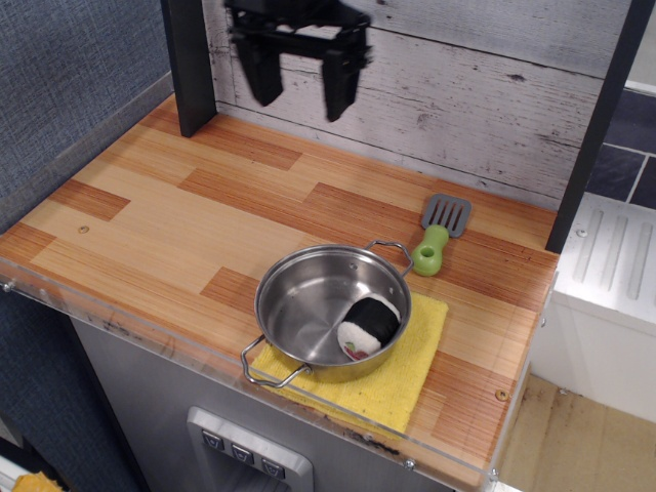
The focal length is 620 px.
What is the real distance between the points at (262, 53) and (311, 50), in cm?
3.9
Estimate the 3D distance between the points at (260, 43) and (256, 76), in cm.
2.1
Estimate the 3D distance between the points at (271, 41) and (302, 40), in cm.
2.3
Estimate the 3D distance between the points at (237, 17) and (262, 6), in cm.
2.5
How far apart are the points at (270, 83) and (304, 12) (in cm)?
7.0
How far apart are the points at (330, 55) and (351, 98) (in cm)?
4.9
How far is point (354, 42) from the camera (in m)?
0.374
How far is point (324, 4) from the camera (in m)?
0.376
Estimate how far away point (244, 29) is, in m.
0.396
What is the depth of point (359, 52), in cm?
36.8
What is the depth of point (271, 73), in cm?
42.1
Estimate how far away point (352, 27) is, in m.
0.357
